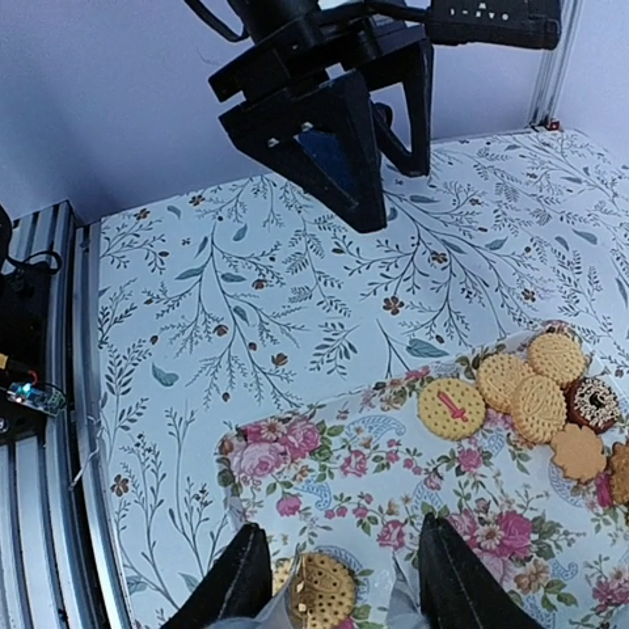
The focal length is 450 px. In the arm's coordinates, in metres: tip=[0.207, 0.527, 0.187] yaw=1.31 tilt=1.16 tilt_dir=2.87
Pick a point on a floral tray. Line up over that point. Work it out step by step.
Floral tray: pixel (341, 477)
Where the gripper would land: (344, 597)
Gap right in the picture: about 0.000 m
Gap up in the picture: about 0.079 m
Picture right, in the arm's axes = (cos(yaw), sin(yaw)) = (cos(1.31), sin(1.31)) = (0.258, 0.966)
Picture up, in the arm's axes = (-sin(yaw), cos(yaw)) = (-0.966, 0.258)
Move = gap right * picture right + gap up * picture up = 0.000 * (0.258, 0.966) + 0.079 * (-0.966, 0.258) = (-0.076, 0.020) m
New position = tip + move = (0.207, 0.527) + (-0.076, 0.020) = (0.131, 0.547) m
Length of the move = sqrt((-0.076)^2 + 0.020^2) = 0.079 m
Lined up to begin with (within 0.02 m)? 0.079 >= 0.02, so no
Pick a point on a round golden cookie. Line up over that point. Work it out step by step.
Round golden cookie: pixel (501, 372)
Where the gripper would land: (344, 597)
Gap right in the picture: about 0.119 m
Gap up in the picture: about 0.148 m
Picture right, in the arm's axes = (cos(yaw), sin(yaw)) = (cos(1.31), sin(1.31)) = (0.258, 0.966)
Picture up, in the arm's axes = (-sin(yaw), cos(yaw)) = (-0.966, 0.258)
Move = gap right * picture right + gap up * picture up = 0.119 * (0.258, 0.966) + 0.148 * (-0.966, 0.258) = (-0.112, 0.153) m
New position = tip + move = (0.207, 0.527) + (-0.112, 0.153) = (0.095, 0.680) m
Length of the move = sqrt((-0.112)^2 + 0.153^2) = 0.190 m
Lined up to begin with (within 0.02 m)? 0.190 >= 0.02, so no
